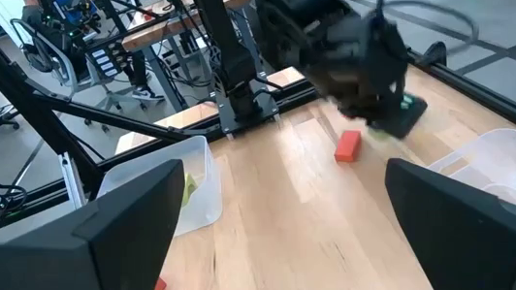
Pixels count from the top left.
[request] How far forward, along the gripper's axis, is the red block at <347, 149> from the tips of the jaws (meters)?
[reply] 0.354 metres.
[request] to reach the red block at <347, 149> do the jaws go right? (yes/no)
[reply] Yes.
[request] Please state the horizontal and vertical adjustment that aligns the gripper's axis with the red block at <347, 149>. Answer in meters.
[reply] Right 0.132 metres, down 0.168 metres.
